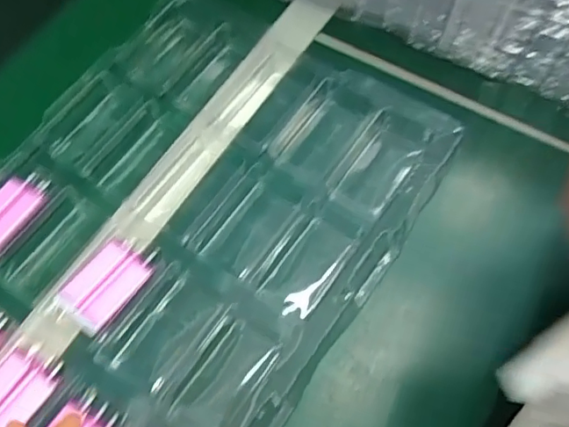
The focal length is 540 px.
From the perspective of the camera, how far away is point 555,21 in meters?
0.411

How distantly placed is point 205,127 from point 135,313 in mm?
161

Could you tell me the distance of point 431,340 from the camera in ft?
1.471

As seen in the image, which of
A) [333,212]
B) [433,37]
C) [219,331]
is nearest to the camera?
[219,331]

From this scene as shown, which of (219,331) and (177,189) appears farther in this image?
(177,189)

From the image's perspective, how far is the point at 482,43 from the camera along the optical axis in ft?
1.518

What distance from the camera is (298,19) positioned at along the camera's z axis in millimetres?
508

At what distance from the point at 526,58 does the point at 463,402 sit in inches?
10.94

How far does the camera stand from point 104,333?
1.188 feet

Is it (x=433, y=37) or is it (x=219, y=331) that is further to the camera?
(x=433, y=37)

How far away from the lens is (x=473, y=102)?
0.477 meters

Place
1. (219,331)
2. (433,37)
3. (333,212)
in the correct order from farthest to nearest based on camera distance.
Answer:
(433,37) > (333,212) > (219,331)

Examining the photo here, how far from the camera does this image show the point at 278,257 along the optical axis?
410 mm

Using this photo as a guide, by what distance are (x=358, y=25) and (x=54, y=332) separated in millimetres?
370

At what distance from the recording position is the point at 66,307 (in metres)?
0.361

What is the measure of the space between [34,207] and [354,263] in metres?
0.241

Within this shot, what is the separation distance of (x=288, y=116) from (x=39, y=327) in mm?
253

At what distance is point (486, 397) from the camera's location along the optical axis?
439mm

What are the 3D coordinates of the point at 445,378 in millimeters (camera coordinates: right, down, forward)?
(129, 134, 445)

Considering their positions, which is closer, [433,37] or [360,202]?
[360,202]

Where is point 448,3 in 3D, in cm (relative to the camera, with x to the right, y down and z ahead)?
(12.6, -16.3, 44.4)

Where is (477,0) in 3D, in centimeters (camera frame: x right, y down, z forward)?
(14.3, -15.9, 42.8)

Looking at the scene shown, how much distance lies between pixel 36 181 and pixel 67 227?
43 millimetres
